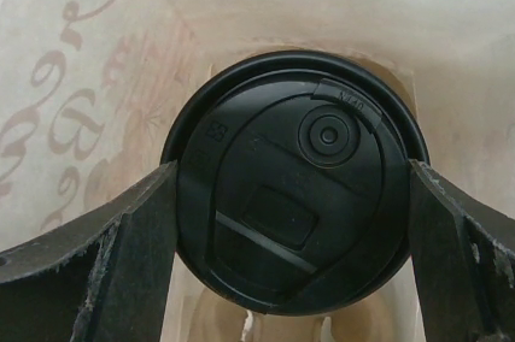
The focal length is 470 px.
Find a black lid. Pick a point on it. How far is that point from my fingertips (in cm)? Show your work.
Where the fingertips would meet: at (296, 175), depth ~ 14.9 cm
Black lid: at (292, 147), depth ~ 14.2 cm
Forward = object depth - fingertip depth = 14.2 - 14.9 = -0.7 cm
Right of the fingertips ~ -0.1 cm
Down from the fingertips ~ -0.9 cm
Distance = sqrt(forward**2 + right**2 + down**2) = sqrt((-0.7)**2 + (-0.1)**2 + (-0.9)**2) = 1.1 cm
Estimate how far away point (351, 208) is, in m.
0.14
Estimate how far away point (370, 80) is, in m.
0.15
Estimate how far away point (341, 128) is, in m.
0.14
